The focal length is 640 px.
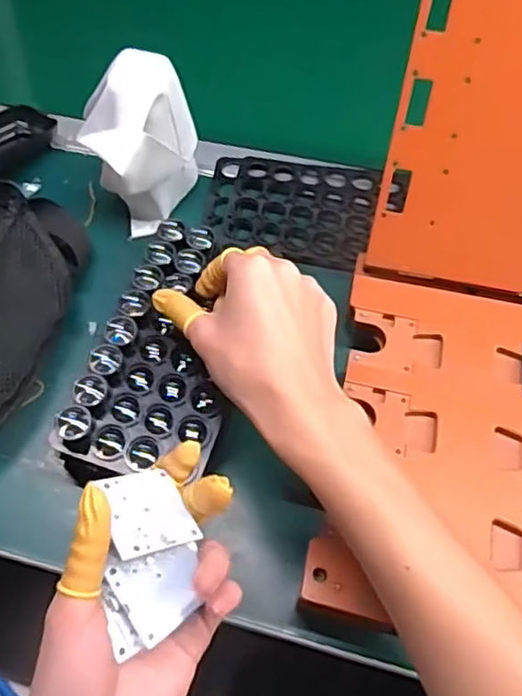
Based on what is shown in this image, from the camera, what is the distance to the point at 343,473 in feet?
1.078

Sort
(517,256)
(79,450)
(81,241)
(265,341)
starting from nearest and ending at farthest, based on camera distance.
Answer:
(265,341), (79,450), (517,256), (81,241)

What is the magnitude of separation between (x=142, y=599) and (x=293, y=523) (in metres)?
0.147

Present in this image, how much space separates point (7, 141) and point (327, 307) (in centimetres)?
35.8

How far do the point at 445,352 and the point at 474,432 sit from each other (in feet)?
0.189

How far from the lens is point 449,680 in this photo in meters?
0.305

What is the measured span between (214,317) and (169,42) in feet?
2.481

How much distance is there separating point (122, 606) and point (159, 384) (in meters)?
0.153

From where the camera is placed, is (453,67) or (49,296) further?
(49,296)

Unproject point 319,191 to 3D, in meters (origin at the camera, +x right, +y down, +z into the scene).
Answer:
(0.050, -0.137, 0.555)

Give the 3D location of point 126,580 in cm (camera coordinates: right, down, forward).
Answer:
(-6.6, 11.2, 31.7)

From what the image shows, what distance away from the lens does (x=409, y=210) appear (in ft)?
1.485

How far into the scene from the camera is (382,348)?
0.455 metres

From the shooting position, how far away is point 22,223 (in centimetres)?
49.0

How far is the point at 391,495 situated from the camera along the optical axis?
0.329m

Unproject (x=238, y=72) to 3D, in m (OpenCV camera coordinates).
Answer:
(-0.038, -0.451, 1.017)

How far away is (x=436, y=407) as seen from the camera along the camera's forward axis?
0.435 meters

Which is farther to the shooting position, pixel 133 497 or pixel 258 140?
pixel 258 140

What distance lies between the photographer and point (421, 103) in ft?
1.399

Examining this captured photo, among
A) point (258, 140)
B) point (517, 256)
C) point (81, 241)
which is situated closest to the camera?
point (517, 256)

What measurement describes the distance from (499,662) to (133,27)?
95.2 cm

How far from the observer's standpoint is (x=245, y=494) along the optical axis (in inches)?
17.51

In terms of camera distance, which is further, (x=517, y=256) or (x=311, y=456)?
(x=517, y=256)
